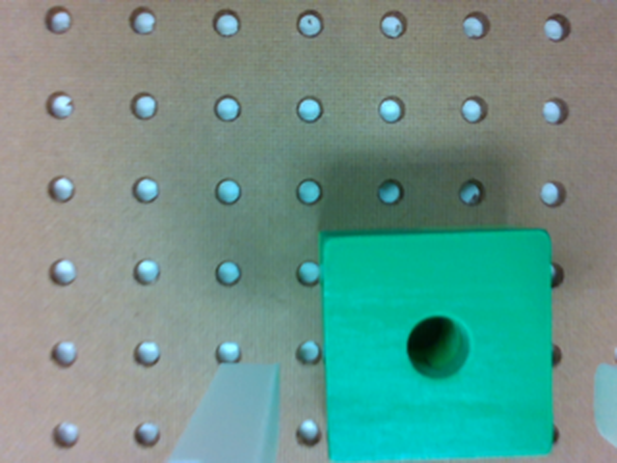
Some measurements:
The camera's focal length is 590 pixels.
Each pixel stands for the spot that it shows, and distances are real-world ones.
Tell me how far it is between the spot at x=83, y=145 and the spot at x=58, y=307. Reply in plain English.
From the spot at x=83, y=145 to the spot at x=58, y=307 it is 2.0 inches.
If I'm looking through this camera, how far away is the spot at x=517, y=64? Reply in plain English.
The depth of the spot at x=517, y=64 is 7.2 inches.
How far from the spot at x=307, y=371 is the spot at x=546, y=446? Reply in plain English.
Measured in 3D, the distance from the spot at x=546, y=446 to the spot at x=307, y=371 is 0.9 inches.
